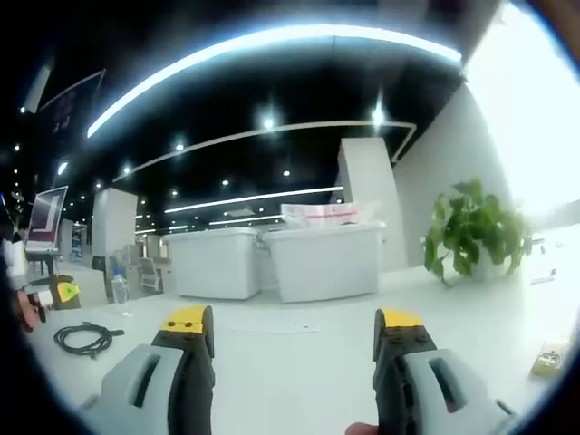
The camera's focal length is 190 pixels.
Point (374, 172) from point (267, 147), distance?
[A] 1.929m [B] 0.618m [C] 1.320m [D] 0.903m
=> A
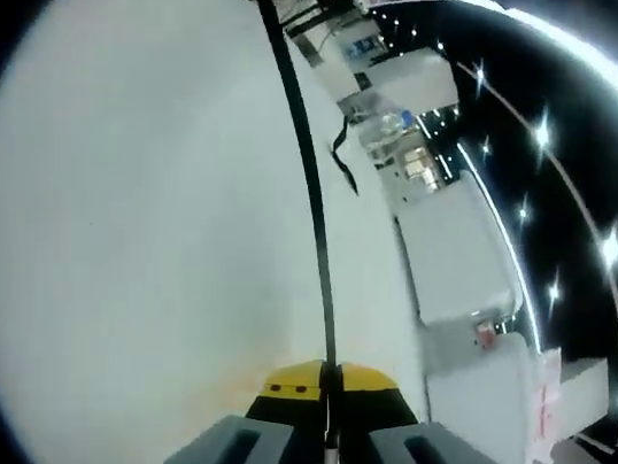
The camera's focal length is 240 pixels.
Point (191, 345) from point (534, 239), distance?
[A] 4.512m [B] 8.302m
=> A
